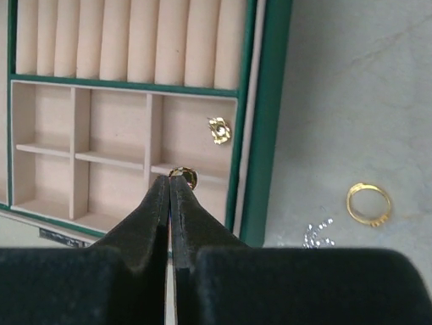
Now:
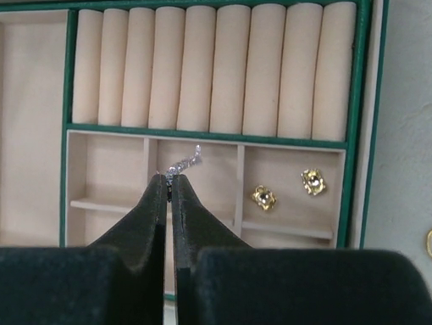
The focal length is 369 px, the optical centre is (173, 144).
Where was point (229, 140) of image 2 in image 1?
[139, 89]
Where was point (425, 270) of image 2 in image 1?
[346, 226]
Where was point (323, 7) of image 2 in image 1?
out of view
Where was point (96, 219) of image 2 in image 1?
[42, 161]
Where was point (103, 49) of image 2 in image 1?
[39, 5]
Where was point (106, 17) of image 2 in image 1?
out of view
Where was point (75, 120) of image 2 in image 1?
[18, 71]
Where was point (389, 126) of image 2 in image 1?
[317, 81]
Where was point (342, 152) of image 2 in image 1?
[235, 100]
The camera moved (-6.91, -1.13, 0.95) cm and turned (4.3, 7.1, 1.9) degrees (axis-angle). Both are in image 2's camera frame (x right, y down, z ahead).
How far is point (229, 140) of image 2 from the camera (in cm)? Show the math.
Match in image 1: (139, 89)
Lens distortion: small
With the camera's turn undone = (139, 89) rotated by (-4.3, -7.1, -1.9) degrees = (91, 118)
Parallax in x = 91 - 229 = -138 px
Pixels from centre = 91 - 173 = -82 px
Depth = (focal length × move right - pixels from centre × move ahead) / parallax = (369 × (-6.91) - (-82) × 0.95) / (-138) = (-2549.79 - (-77.9)) / (-138) = -2471.89 / (-138) = 17.9 cm
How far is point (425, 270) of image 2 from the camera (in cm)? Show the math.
Match in image 1: (346, 226)
Lens distortion: small
With the camera's turn undone = (346, 226) rotated by (-4.3, -7.1, -1.9) degrees = (299, 246)
Parallax in x = 299 - 425 = -126 px
Pixels from centre = 299 - 173 = 126 px
Depth = (focal length × move right - pixels from centre × move ahead) / parallax = (369 × (-6.91) - 126 × 0.95) / (-126) = (-2549.79 - 119.7) / (-126) = -2669.49 / (-126) = 21.2 cm
